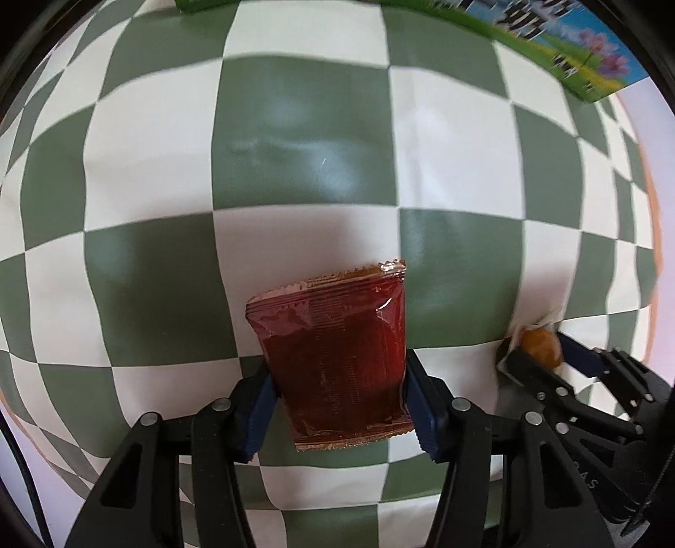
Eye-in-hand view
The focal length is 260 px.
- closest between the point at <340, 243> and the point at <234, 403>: the point at <234, 403>
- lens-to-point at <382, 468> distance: 14.9 centimeters
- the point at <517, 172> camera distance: 12.5 centimeters
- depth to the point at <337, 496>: 14.8 centimeters
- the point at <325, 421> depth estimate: 10.6 centimeters
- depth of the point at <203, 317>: 11.3 centimeters
